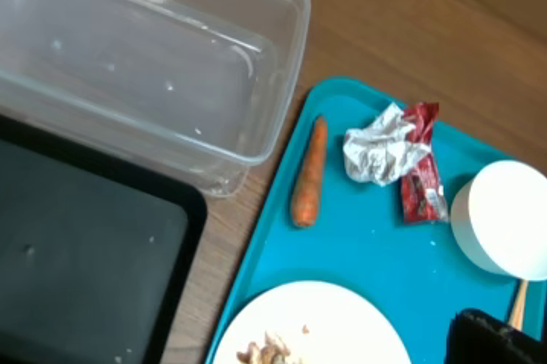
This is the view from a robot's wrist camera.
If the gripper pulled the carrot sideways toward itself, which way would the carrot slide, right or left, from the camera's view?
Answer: left
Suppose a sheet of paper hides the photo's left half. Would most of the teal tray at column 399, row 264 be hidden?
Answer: no
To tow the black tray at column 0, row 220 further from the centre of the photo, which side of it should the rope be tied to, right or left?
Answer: left
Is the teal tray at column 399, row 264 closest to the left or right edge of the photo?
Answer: right
